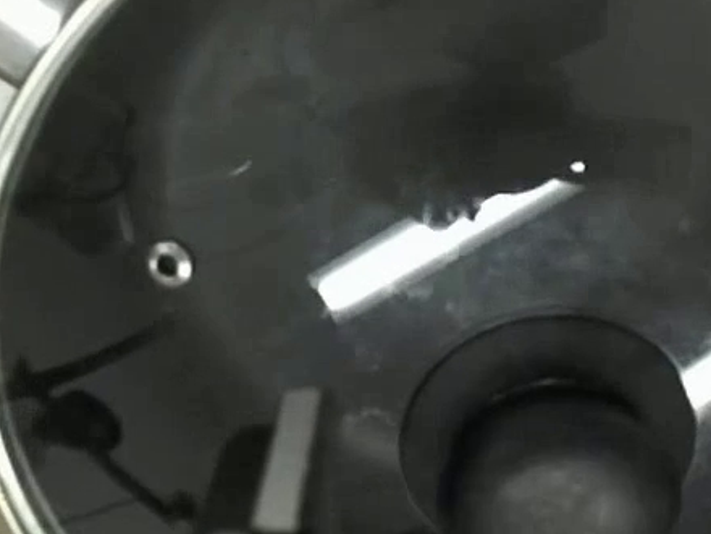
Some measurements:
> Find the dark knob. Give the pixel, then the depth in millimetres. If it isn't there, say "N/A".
(x=564, y=497), 212 millimetres
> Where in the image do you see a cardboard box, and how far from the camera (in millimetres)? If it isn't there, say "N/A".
N/A
